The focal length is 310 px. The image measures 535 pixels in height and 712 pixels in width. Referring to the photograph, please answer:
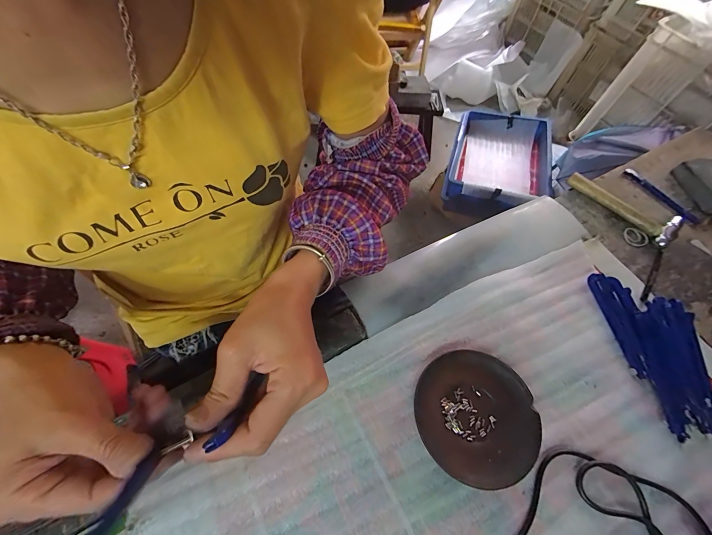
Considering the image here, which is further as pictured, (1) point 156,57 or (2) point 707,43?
(2) point 707,43

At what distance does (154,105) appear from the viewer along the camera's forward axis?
0.588 feet

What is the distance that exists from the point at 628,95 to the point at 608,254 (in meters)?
0.860

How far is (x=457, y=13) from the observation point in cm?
171.4

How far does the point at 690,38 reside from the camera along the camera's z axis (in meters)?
0.760

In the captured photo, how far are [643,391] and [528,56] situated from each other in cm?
184.9

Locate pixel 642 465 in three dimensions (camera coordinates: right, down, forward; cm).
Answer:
(27.2, 18.7, 28.9)

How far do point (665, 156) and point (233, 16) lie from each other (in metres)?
0.706

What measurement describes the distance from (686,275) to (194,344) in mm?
655

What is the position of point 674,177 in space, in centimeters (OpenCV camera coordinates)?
(51.8, -14.6, 49.6)

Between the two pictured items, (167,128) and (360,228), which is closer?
(167,128)

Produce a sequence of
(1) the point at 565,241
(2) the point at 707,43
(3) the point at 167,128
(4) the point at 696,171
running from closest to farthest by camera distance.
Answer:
1. (3) the point at 167,128
2. (1) the point at 565,241
3. (4) the point at 696,171
4. (2) the point at 707,43

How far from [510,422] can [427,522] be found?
116mm

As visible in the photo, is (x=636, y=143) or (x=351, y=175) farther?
(x=636, y=143)

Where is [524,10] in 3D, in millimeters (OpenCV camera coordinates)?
(853, -1298, 1544)

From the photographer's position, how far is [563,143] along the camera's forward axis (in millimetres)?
1358

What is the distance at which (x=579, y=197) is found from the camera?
459 millimetres

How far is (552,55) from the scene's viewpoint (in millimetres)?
1504

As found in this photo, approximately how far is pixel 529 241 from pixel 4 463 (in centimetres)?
50.5

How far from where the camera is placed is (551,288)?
37.5cm

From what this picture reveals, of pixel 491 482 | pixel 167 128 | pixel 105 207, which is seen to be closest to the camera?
pixel 167 128

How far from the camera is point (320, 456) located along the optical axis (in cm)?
27.4

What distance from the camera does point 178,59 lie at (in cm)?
17.0
